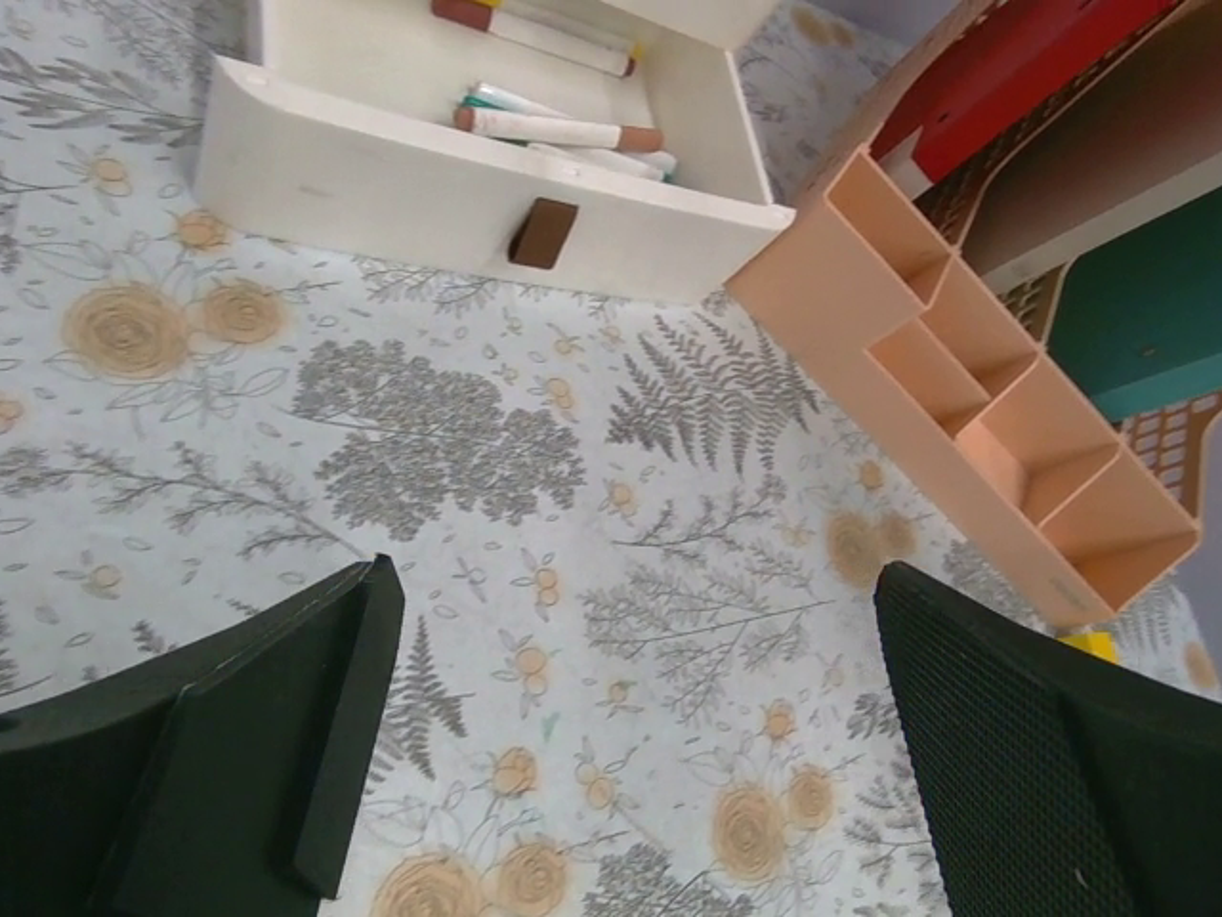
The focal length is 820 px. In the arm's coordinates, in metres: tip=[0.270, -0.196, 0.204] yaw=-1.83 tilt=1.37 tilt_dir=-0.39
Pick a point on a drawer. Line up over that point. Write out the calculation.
Drawer: at (340, 167)
Going straight down, the gripper lands at: (354, 718)
Gap right in the image ≈ -0.050 m
Gap up in the image ≈ 0.194 m
Image right, in the arm's axes = (cos(yaw), sin(yaw)) = (cos(-1.83), sin(-1.83)) = (-0.256, -0.967)
Image up, in the arm's axes = (-sin(yaw), cos(yaw)) = (0.967, -0.256)
Move = gap right × image right + gap up × image up = -0.050 × (-0.256, -0.967) + 0.194 × (0.967, -0.256) = (0.200, -0.001) m
Goal = tip + move = (0.270, -0.196) + (0.200, -0.001) = (0.470, -0.197) m
Distance to move = √(0.200² + (-0.001)²) = 0.200 m
Lined up before moving (within 0.02 m)? 0.200 ≥ 0.02, so no
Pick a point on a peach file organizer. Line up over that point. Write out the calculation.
Peach file organizer: at (863, 295)
Going straight down, the gripper lands at: (354, 718)
Gap right in the image ≈ 0.220 m
Gap up in the image ≈ 0.233 m
Image right, in the arm's axes = (cos(yaw), sin(yaw)) = (cos(-1.83), sin(-1.83)) = (-0.256, -0.967)
Image up, in the arm's axes = (-sin(yaw), cos(yaw)) = (0.967, -0.256)
Move = gap right × image right + gap up × image up = 0.220 × (-0.256, -0.967) + 0.233 × (0.967, -0.256) = (0.169, -0.272) m
Goal = tip + move = (0.270, -0.196) + (0.169, -0.272) = (0.439, -0.468) m
Distance to move = √(0.169² + (-0.272)²) = 0.320 m
Lined up before moving (within 0.02 m)? 0.320 ≥ 0.02, so no
